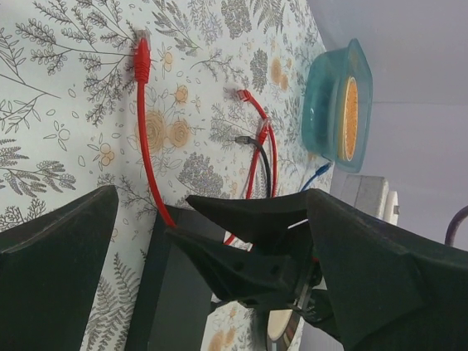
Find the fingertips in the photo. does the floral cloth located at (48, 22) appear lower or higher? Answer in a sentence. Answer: In the photo, the floral cloth located at (48, 22) appears higher than the fingertips.
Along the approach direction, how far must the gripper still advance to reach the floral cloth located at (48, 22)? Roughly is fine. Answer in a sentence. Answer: The axial distance from the jaws to the floral cloth is 12 centimetres.
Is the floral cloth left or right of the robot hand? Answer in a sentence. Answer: To grasp the floral cloth, the jaws have to slide left.
